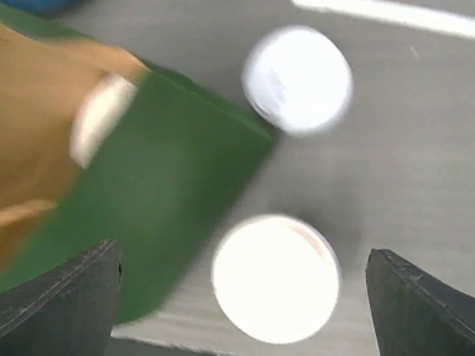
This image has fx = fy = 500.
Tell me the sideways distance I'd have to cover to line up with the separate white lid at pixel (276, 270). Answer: From here, 2.0 cm right.
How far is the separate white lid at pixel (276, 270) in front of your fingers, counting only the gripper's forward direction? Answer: Approximately 10.2 cm.
